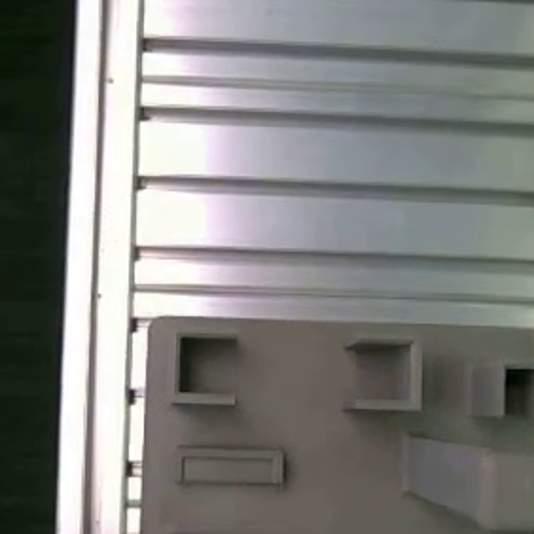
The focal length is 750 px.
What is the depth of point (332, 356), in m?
0.415
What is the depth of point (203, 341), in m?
0.414
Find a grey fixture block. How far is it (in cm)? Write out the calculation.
Pixel: (506, 491)
Edges: (474, 521), (485, 450)
Size in the image = √((485 - 474)² + (521 - 450)²) = 72 px
True size ≈ 2.8 cm
Distance = focal length · true size / size in the image = 750 · 2.8 / 72 = 29.2 cm
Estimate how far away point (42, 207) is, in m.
1.263
